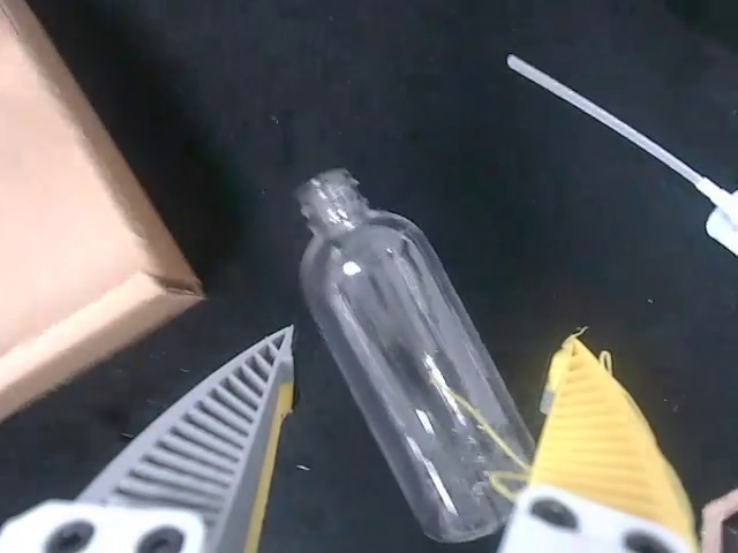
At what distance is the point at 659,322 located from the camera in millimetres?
192

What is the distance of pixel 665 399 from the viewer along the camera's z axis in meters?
0.19

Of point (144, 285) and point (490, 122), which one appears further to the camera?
point (490, 122)

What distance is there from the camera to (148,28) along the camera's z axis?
19.5cm

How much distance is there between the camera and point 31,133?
191 millimetres

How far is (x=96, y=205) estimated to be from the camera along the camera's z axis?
18.9 cm

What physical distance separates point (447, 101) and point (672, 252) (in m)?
0.10

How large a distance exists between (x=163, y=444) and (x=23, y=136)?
0.15 meters

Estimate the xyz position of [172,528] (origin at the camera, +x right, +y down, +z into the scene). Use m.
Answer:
(-0.025, 0.035, 0.072)

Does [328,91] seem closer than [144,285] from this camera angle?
No

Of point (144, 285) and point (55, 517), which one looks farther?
point (144, 285)

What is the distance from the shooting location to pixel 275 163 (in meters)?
0.19

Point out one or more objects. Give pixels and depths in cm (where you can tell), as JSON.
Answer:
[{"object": "clear bottle", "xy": [404, 358]}, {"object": "cardboard box", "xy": [69, 255], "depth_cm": 18.8}]

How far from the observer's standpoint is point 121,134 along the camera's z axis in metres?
0.19

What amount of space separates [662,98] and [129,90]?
0.20 meters

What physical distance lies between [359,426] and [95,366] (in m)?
0.09

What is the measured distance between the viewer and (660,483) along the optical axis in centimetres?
8.2

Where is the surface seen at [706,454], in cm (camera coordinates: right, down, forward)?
(12.6, 6.6, 18.8)
